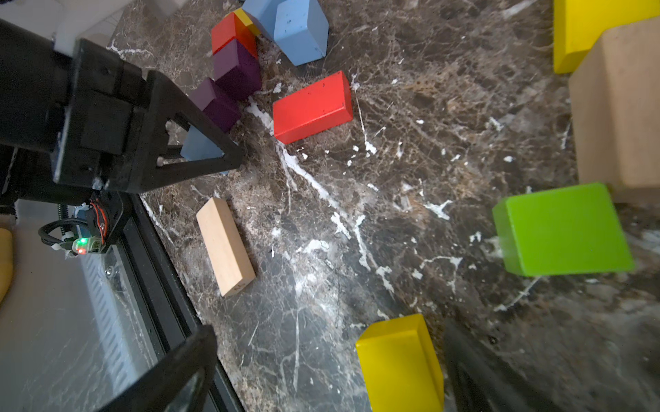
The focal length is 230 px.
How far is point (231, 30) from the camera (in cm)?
20.2
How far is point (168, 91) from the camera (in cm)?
13.7
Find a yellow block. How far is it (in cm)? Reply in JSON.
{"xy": [400, 364], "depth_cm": 10.1}
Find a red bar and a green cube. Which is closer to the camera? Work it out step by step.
Red bar: at (310, 106), depth ≈ 16.6 cm
Green cube: at (560, 228), depth ≈ 8.5 cm
Compare the depths: 8.5 < 16.6
Closer: green cube
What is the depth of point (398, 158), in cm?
14.7
